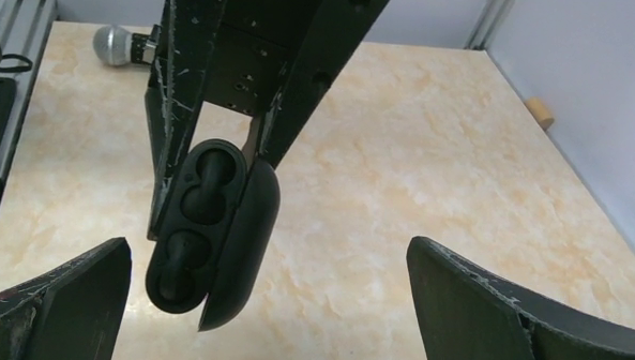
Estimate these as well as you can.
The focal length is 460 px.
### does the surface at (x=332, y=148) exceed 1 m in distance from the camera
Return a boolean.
False

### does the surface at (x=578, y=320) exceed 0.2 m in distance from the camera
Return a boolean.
False

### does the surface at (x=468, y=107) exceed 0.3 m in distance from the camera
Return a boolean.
True

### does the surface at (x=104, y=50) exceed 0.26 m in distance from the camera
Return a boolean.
True

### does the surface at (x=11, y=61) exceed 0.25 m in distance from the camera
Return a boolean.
True

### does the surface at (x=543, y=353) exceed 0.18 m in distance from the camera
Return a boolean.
False

